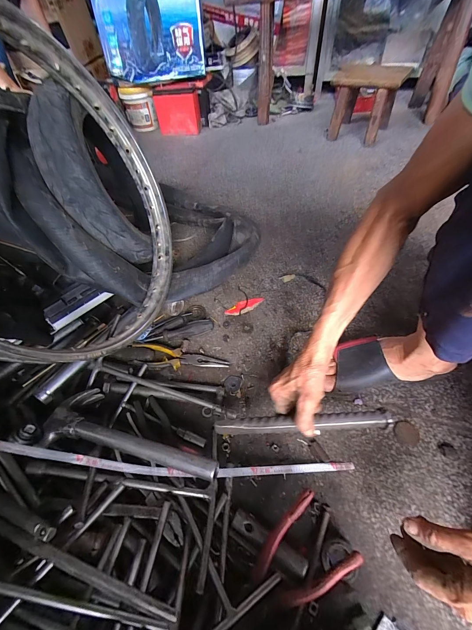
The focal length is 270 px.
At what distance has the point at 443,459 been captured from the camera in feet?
1.38

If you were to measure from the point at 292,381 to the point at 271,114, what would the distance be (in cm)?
157.9

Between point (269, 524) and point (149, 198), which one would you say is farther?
point (149, 198)

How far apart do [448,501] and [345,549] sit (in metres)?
0.17

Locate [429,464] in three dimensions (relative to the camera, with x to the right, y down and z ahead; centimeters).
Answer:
(28.6, 22.3, 41.6)

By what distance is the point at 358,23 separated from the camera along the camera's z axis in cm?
151.3

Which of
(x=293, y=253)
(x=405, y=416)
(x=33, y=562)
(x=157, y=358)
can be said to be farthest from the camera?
(x=293, y=253)

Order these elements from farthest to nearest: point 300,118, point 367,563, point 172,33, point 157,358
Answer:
1. point 300,118
2. point 172,33
3. point 157,358
4. point 367,563

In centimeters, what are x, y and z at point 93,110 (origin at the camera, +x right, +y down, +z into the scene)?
(-26.4, -37.7, 48.3)

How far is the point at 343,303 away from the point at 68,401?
0.46 metres

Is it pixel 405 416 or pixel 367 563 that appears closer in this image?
pixel 367 563

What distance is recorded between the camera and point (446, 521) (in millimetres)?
376

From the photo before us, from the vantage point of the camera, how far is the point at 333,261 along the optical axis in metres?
0.71

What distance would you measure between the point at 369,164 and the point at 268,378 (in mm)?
993

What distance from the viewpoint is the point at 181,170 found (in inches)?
41.92

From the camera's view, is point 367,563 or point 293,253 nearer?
point 367,563

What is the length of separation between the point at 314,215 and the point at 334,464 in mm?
685

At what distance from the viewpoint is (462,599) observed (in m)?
0.24

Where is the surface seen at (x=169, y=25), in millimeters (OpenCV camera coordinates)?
(-279, -1191, 1101)

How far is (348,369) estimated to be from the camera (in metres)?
0.46

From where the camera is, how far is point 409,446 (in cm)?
43.0

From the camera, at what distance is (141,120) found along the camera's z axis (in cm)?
137.5

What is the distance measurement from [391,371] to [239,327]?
0.923 feet
